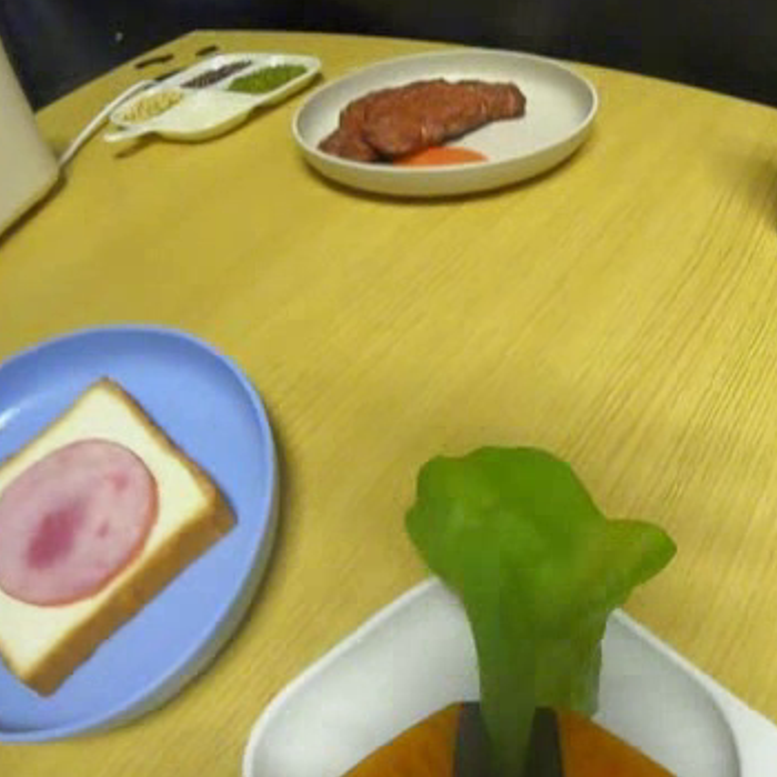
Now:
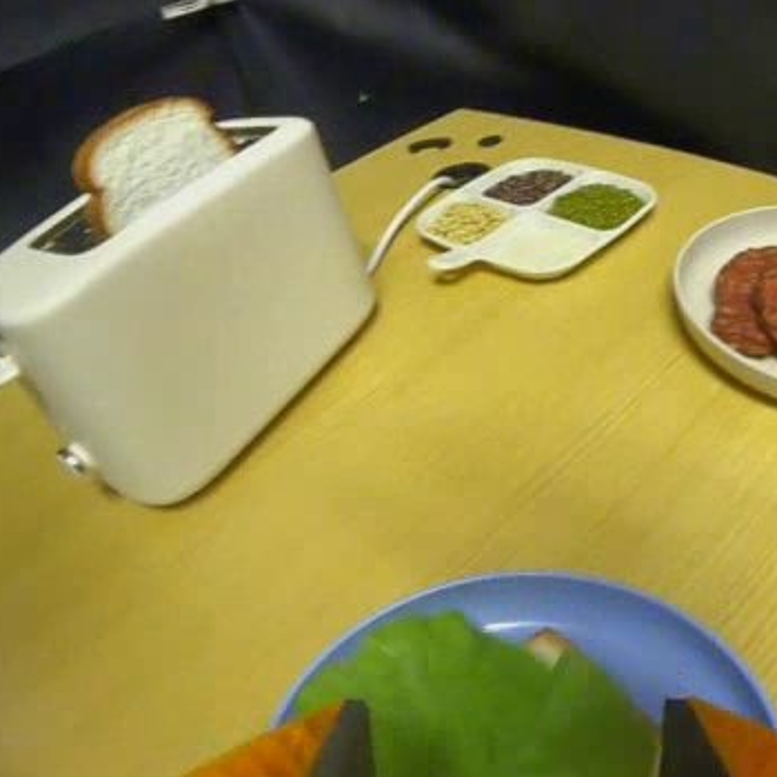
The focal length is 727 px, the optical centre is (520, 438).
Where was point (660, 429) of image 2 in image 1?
[258, 230]
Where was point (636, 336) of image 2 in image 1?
[266, 166]
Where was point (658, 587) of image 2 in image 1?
[221, 345]
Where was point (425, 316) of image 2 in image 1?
[99, 181]
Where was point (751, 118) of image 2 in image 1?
out of view
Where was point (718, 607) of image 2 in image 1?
[271, 355]
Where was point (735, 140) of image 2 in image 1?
[419, 22]
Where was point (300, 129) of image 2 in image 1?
out of view
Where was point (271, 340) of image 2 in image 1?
out of view
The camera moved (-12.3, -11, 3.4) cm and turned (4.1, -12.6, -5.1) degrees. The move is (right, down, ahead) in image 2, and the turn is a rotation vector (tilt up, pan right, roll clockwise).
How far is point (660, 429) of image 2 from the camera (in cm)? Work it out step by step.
Match in image 1: (258, 230)
Lens distortion: too large to triangulate
Depth ≈ 37.6 cm
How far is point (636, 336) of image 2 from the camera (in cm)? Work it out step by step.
Match in image 1: (266, 166)
Lens distortion: too large to triangulate
Depth ≈ 43.1 cm
